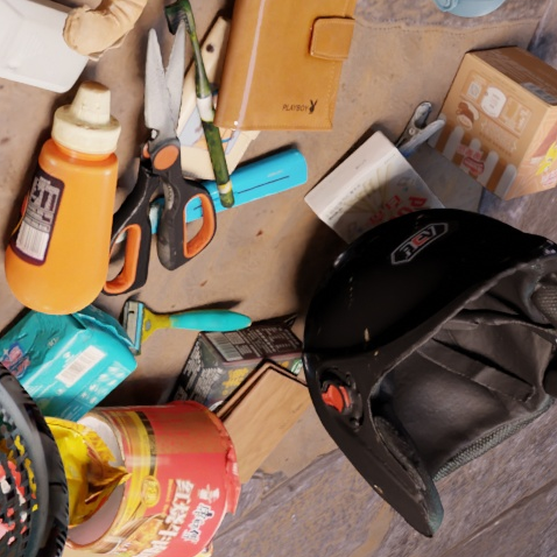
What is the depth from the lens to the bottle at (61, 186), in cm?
66.6
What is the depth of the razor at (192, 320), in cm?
86.1
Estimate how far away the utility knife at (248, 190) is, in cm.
78.4
